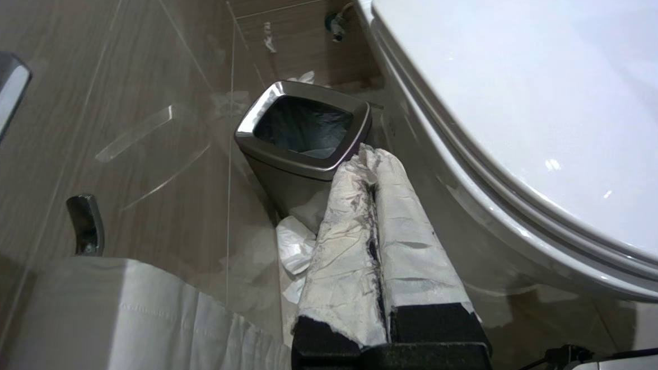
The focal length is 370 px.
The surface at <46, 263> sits 0.234m from the camera.
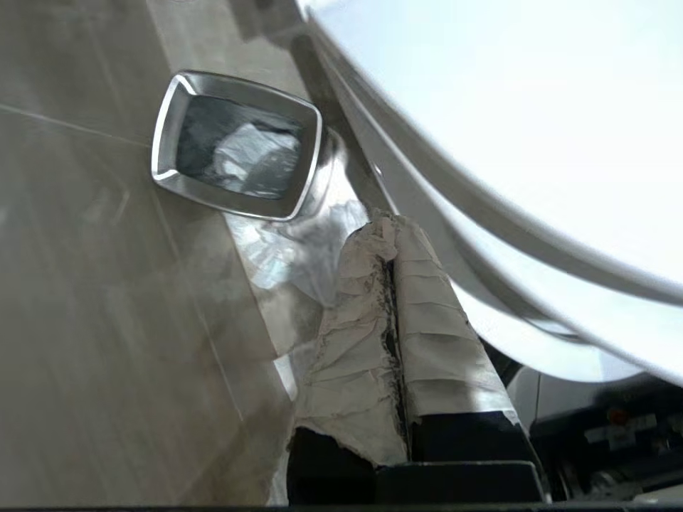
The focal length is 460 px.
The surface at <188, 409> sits 0.544m from the camera.
